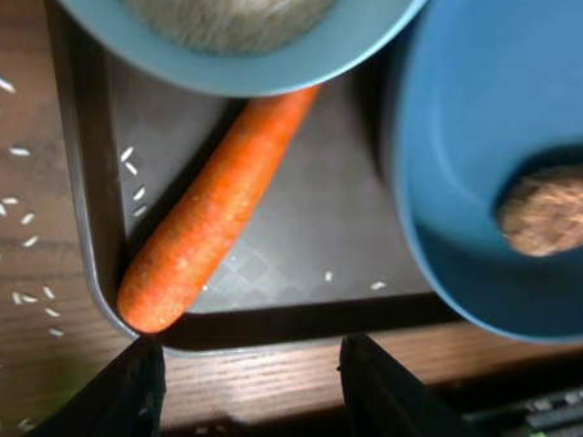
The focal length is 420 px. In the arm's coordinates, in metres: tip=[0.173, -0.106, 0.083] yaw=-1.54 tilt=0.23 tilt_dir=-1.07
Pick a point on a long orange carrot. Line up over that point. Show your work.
Long orange carrot: pixel (171, 269)
Spot straight below the gripper: (214, 231)
Offset right in the image ~ -0.016 m
Offset up in the image ~ -0.015 m
Image right, in the arm's axes = (cos(yaw), sin(yaw)) = (cos(-1.54), sin(-1.54)) = (0.031, -1.000)
Image up, in the arm's axes = (-sin(yaw), cos(yaw)) = (1.000, 0.031)
Move = offset right * image right + offset up * image up = -0.016 * (0.031, -1.000) + (-0.015) * (1.000, 0.031) = (-0.015, 0.016) m
New position = tip + move = (0.173, -0.106) + (-0.015, 0.016) = (0.158, -0.090) m
Length of the move = sqrt((-0.015)**2 + 0.016**2) = 0.022 m
Lined up before the move (within 0.02 m)? 0.022 >= 0.02, so no
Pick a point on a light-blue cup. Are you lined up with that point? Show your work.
Light-blue cup: pixel (380, 3)
Spot straight below the gripper: (214, 231)
Offset right in the image ~ 0.053 m
Offset up in the image ~ 0.080 m
Image right, in the arm's axes = (cos(yaw), sin(yaw)) = (cos(-1.54), sin(-1.54)) = (0.031, -1.000)
Image up, in the arm's axes = (-sin(yaw), cos(yaw)) = (1.000, 0.031)
Move = offset right * image right + offset up * image up = 0.053 * (0.031, -1.000) + 0.080 * (1.000, 0.031) = (0.082, -0.051) m
New position = tip + move = (0.173, -0.106) + (0.082, -0.051) = (0.255, -0.157) m
Length of the move = sqrt(0.082**2 + (-0.051)**2) = 0.097 m
Lined up (within 0.02 m)? 0.097 >= 0.02, so no
